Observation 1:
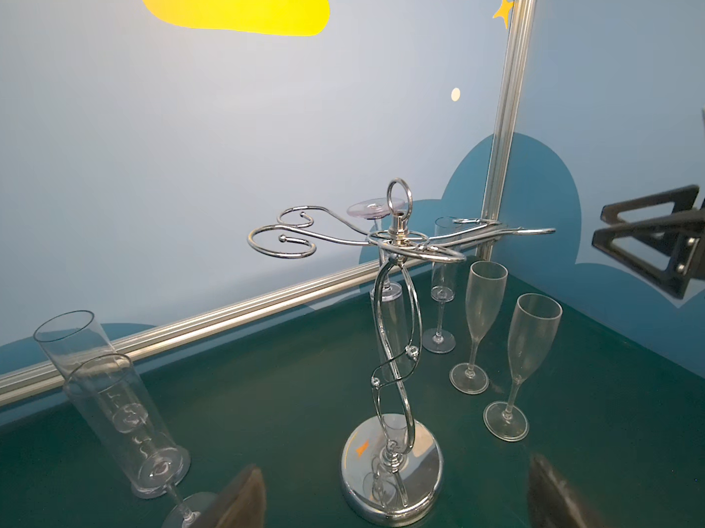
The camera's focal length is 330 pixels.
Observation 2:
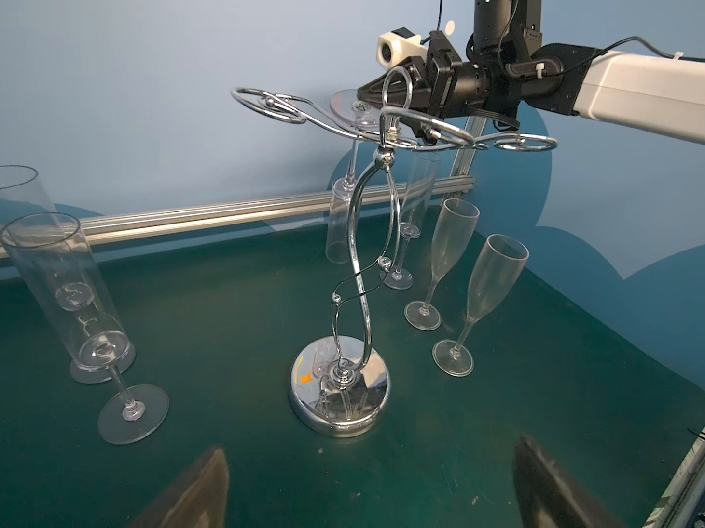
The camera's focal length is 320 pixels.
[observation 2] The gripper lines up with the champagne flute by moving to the right.
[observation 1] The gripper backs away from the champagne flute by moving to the left.
